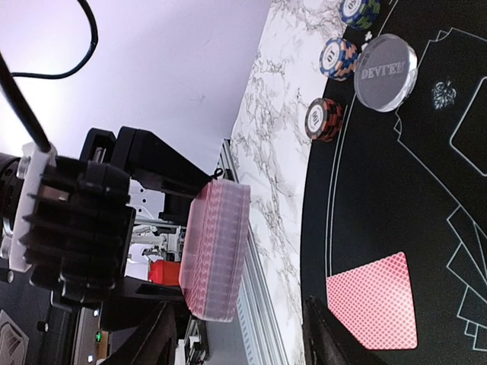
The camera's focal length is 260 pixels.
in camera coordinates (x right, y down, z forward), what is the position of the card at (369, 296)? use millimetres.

(94, 82, 158)

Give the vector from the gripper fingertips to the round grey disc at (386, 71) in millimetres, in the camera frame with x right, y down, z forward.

(106, -130, 63)

